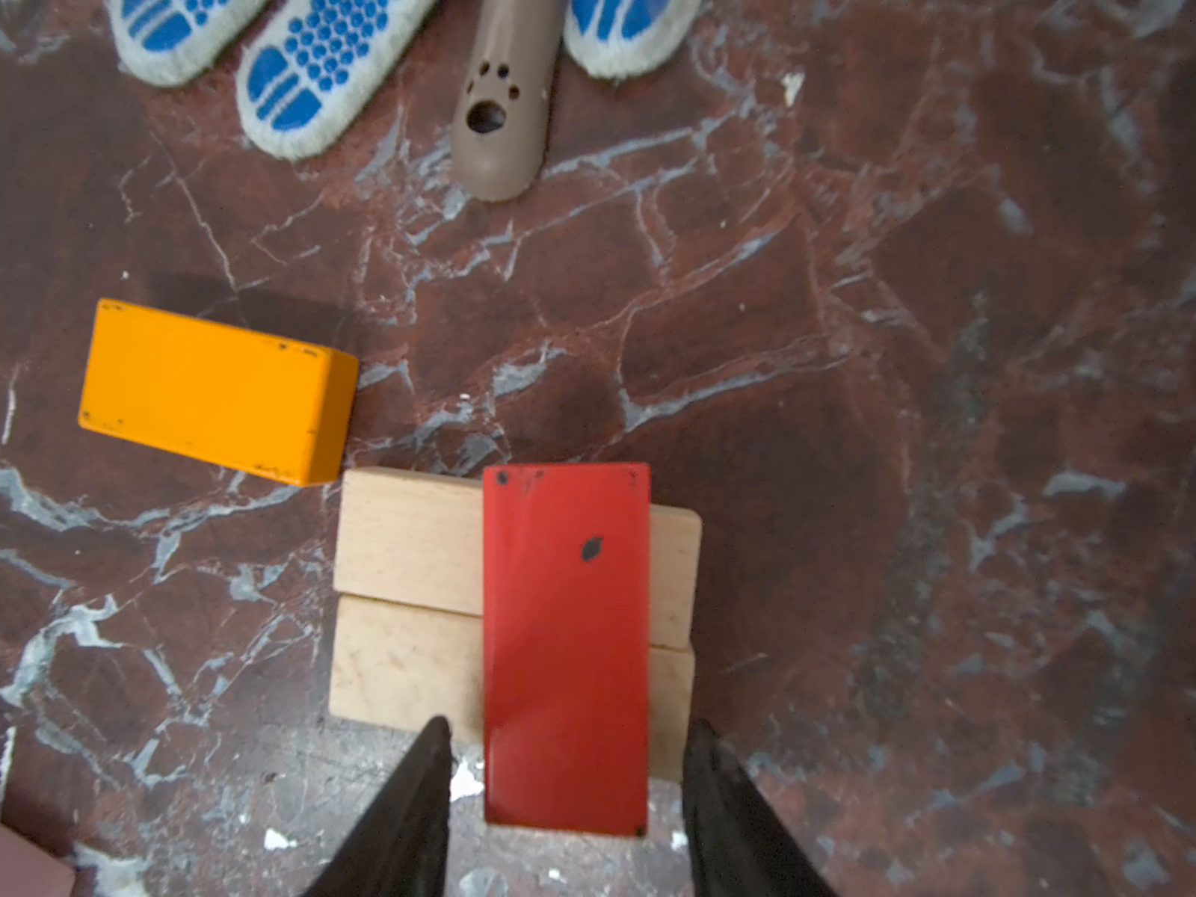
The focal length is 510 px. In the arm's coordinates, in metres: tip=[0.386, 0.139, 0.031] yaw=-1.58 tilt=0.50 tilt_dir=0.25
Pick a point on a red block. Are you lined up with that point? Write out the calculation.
Red block: at (566, 621)
Where the gripper would land: (556, 741)
Offset right in the picture ≈ 0.003 m
Offset up in the picture ≈ 0.023 m
Picture right, in the arm's axes = (cos(yaw), sin(yaw)) = (cos(-1.58), sin(-1.58)) = (-0.009, -1.000)
Picture up, in the arm's axes = (-sin(yaw), cos(yaw)) = (1.000, -0.009)
Move = offset right · picture right + offset up · picture up = 0.003 · (-0.009, -1.000) + 0.023 · (1.000, -0.009) = (0.023, -0.003) m
New position = tip + move = (0.386, 0.139) + (0.023, -0.003) = (0.409, 0.136) m
Length of the move = √(0.023² + (-0.003)²) = 0.023 m
Lined up (within 0.02 m)? 0.023 ≥ 0.02, so no
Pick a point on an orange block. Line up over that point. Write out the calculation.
Orange block: at (212, 393)
Where the gripper would land: (556, 741)
Offset right in the picture ≈ -0.078 m
Offset up in the picture ≈ 0.063 m
Picture right, in the arm's axes = (cos(yaw), sin(yaw)) = (cos(-1.58), sin(-1.58)) = (-0.009, -1.000)
Picture up, in the arm's axes = (-sin(yaw), cos(yaw)) = (1.000, -0.009)
Move = offset right · picture right + offset up · picture up = -0.078 · (-0.009, -1.000) + 0.063 · (1.000, -0.009) = (0.064, 0.077) m
New position = tip + move = (0.386, 0.139) + (0.064, 0.077) = (0.450, 0.216) m
Length of the move = √(0.064² + 0.077²) = 0.100 m
Lined up before moving (within 0.02 m)? 0.100 ≥ 0.02, so no
